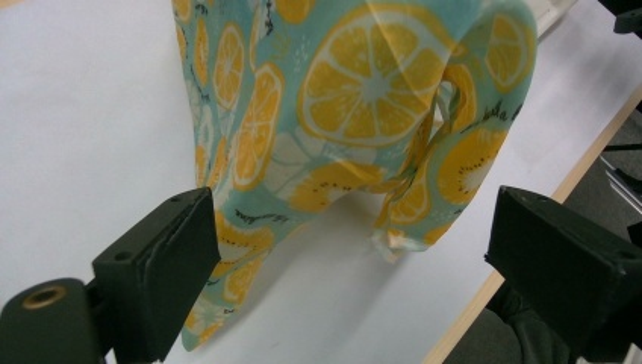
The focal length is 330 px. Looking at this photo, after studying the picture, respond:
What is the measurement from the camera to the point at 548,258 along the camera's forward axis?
0.244ft

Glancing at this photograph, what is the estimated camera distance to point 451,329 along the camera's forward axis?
12.08 inches

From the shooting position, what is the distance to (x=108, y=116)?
0.30 m

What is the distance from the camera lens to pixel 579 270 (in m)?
0.07

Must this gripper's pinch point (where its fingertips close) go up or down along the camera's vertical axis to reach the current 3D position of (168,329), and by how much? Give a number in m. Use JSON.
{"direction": "down", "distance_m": 0.024}

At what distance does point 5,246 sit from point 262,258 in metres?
0.21

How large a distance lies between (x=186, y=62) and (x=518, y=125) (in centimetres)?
37.1

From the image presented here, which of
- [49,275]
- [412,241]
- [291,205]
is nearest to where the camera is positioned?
[291,205]

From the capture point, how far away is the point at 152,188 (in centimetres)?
28.9

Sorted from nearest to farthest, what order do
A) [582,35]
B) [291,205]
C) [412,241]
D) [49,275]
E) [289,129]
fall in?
1. [289,129]
2. [291,205]
3. [412,241]
4. [49,275]
5. [582,35]

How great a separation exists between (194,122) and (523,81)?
25.1 centimetres

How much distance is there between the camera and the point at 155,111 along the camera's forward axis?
0.31 m

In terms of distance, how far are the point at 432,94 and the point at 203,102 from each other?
0.650ft

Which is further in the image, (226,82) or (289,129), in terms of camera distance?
(226,82)

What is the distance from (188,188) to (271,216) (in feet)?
0.60

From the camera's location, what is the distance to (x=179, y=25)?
0.27 m

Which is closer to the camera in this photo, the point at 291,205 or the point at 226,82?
the point at 291,205

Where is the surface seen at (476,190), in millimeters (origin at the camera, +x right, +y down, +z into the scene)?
(69, 4, 145)

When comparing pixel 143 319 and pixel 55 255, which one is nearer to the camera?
pixel 143 319

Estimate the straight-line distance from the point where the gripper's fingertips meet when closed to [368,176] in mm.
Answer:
24

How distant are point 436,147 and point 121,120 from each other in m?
0.28

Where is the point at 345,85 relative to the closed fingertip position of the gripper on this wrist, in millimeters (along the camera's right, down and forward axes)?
(-2, -37, -14)

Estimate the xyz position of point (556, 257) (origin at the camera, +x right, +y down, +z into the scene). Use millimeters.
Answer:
(52, 17, 73)

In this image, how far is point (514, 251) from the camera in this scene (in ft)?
0.28

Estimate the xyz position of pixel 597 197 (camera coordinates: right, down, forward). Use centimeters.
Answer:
(99.0, 5.6, 116.8)

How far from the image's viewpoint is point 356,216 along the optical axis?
31.8 cm

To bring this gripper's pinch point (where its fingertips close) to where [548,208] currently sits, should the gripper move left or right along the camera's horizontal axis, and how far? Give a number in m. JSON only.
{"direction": "right", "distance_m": 0.046}
